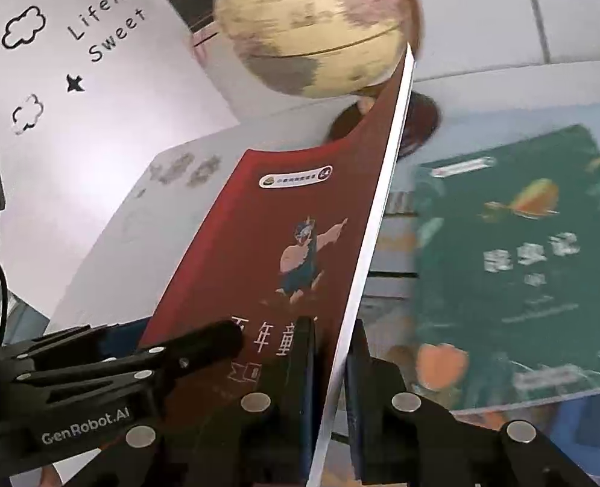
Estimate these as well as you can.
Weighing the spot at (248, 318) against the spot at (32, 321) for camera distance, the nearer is the spot at (248, 318).
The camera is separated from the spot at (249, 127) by 24.3 inches.
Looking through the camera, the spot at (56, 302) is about 51.8 inches away.
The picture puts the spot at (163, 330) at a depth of 7.9 inches.
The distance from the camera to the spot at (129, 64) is 60.0 inches.
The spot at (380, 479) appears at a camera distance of 2.7 inches.
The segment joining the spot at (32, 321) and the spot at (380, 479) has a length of 67.6 inches.
